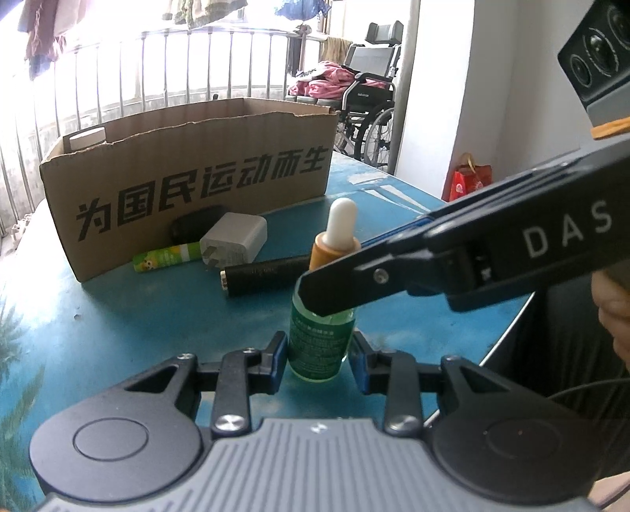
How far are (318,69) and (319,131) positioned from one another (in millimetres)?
1349

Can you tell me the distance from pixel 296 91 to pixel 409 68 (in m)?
0.643

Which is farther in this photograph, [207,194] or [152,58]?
[152,58]

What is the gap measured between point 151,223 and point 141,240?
18 millimetres

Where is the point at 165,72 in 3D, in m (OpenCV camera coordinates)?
(-0.955, -1.233, 1.338)

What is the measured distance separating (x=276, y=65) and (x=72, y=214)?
2.145m

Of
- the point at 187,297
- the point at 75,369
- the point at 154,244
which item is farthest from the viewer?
the point at 154,244

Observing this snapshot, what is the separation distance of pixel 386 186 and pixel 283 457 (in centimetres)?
43.4

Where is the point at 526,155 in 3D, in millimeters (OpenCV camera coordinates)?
(1143, -632, 1231)

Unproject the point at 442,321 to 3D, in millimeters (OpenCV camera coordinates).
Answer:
(96, 39, 211)

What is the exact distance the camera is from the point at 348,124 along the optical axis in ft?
4.582

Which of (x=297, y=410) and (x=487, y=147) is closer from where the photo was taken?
(x=297, y=410)

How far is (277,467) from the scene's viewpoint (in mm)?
49

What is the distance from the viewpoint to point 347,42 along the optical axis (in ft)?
6.072

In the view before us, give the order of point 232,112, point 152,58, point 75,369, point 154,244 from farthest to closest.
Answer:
point 152,58 > point 232,112 > point 154,244 > point 75,369

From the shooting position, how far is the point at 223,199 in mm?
275

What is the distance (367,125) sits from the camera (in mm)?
1433

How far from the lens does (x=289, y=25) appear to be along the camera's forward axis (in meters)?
1.577

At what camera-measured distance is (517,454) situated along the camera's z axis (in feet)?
0.142

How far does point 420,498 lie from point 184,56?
82.84 inches

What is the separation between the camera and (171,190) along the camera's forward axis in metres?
0.229

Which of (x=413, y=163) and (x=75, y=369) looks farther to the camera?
(x=413, y=163)

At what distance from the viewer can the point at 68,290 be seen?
0.197 m
